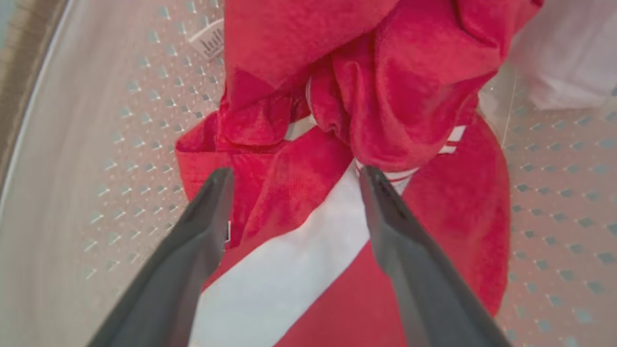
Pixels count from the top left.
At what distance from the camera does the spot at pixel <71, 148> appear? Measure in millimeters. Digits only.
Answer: 145
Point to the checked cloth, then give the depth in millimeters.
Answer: no checked cloth in view
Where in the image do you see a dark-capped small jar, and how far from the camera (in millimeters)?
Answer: not in this picture
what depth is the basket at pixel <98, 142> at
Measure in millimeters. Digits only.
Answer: 158
